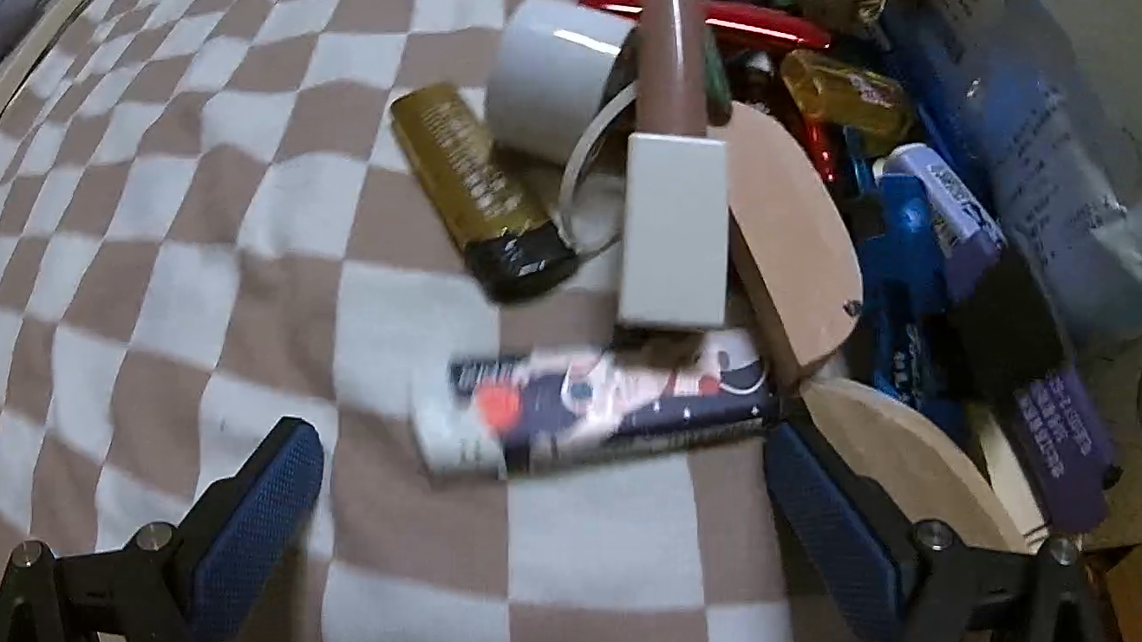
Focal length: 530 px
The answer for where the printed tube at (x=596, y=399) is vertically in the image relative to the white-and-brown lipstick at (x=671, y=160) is down.
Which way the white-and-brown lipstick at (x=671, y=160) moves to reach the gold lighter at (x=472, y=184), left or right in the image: left.
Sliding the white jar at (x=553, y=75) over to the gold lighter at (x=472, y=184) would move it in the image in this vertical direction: down.
